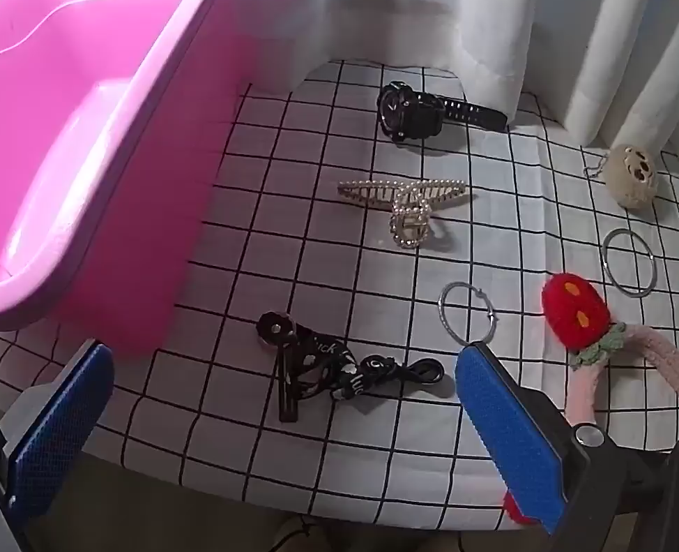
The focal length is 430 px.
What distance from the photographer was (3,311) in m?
0.127

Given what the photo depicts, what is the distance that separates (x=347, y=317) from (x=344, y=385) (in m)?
0.064

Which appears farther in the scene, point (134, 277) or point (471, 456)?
point (471, 456)

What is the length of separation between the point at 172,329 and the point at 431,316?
0.679 ft

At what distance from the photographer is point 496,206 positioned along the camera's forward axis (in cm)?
37.9

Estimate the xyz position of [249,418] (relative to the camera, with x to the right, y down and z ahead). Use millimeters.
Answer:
(-63, 106, 299)

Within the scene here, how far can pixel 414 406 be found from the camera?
308 millimetres

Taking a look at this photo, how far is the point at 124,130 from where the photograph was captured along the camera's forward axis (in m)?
0.163

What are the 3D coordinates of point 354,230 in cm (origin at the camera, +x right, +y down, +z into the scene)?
(1.3, -3.8, 36.5)

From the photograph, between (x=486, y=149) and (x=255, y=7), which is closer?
(x=255, y=7)

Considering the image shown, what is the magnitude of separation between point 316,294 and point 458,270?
120 mm

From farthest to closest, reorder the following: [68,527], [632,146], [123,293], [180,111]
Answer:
[68,527] > [632,146] > [180,111] > [123,293]

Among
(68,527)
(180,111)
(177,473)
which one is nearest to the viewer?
(180,111)

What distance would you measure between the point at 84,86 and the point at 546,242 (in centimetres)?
53.4

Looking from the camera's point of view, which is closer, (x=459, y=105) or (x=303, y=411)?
(x=303, y=411)

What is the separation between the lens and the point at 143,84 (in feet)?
0.572

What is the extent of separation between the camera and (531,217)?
37.4 centimetres

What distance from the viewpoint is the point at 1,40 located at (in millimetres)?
267

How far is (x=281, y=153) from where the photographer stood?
1.296 feet

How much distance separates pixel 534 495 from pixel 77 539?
1.261 meters

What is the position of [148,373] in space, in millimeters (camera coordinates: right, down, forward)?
(-148, 81, 308)

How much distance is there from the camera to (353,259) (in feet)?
1.161

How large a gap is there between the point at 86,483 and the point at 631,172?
129.8 centimetres
